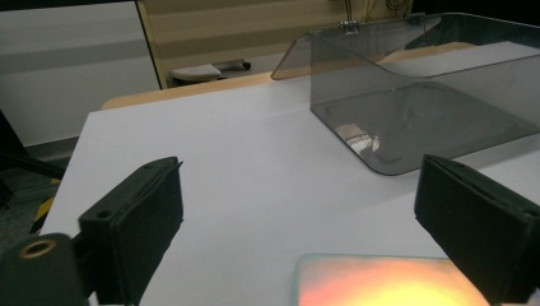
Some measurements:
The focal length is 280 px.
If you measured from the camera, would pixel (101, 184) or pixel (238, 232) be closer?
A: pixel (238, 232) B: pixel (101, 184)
A

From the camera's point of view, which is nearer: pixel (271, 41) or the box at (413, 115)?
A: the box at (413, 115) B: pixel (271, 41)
A

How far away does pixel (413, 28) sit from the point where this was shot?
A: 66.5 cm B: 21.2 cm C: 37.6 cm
C

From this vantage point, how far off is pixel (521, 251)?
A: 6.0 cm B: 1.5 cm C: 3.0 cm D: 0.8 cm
A

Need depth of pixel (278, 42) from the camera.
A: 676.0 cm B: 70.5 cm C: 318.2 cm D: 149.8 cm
D

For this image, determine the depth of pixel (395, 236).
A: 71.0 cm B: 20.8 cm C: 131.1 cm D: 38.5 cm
B

